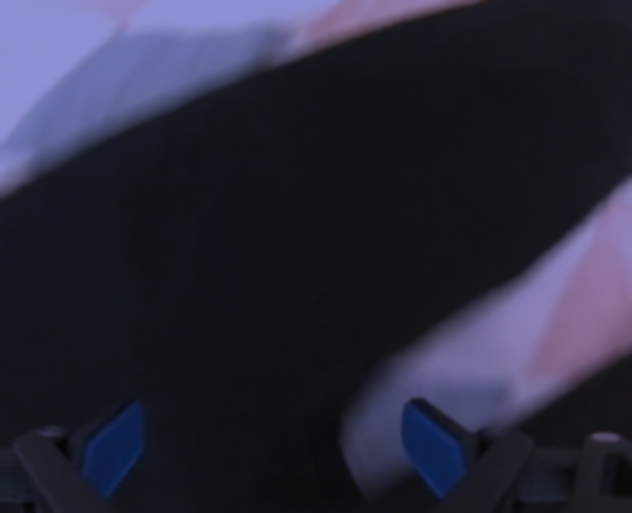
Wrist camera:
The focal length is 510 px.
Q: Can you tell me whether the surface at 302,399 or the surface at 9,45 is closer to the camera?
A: surface at 302,399
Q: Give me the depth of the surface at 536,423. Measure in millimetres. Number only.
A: 224
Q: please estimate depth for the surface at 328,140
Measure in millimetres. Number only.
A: 271
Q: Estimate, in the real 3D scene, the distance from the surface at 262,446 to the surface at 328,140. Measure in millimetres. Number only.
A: 161
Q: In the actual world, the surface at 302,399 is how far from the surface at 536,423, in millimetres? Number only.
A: 117
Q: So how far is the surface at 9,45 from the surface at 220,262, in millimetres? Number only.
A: 254
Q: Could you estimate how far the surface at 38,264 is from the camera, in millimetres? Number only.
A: 231
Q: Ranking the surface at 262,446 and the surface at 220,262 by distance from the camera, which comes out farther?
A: surface at 220,262
